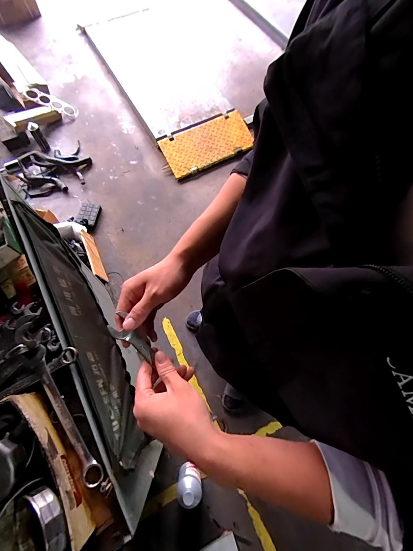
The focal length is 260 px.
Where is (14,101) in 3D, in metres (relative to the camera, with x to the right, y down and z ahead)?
(-1.555, -1.409, 1.970)

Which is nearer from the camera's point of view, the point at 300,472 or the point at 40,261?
the point at 300,472

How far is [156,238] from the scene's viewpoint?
1.585 metres

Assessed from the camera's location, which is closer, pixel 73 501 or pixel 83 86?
pixel 73 501

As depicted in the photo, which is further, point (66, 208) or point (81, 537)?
point (66, 208)

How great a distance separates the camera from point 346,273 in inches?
6.36

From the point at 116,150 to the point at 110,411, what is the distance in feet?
6.300

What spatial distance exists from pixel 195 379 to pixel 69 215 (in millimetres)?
1243

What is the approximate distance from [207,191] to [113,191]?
646 millimetres

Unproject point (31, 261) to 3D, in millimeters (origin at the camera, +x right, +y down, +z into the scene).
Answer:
(-337, -28, 480)

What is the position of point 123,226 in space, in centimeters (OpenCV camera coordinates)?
(-54.6, -32.6, 166.2)

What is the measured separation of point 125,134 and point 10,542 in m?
2.170

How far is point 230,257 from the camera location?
1.030 feet

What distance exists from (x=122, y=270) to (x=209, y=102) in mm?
1417

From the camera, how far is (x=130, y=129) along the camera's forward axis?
1.943 metres

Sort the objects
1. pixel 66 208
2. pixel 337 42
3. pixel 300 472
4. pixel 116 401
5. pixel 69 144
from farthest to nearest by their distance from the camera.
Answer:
pixel 69 144 → pixel 66 208 → pixel 116 401 → pixel 300 472 → pixel 337 42

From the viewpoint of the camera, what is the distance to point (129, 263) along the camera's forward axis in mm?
1517

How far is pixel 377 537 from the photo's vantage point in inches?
10.64

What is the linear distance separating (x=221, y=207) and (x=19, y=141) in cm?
219.3

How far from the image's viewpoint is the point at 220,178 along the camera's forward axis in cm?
181.1

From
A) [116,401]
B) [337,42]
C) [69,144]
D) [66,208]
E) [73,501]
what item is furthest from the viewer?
[69,144]

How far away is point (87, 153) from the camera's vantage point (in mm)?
1864

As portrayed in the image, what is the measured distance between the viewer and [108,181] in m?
1.775
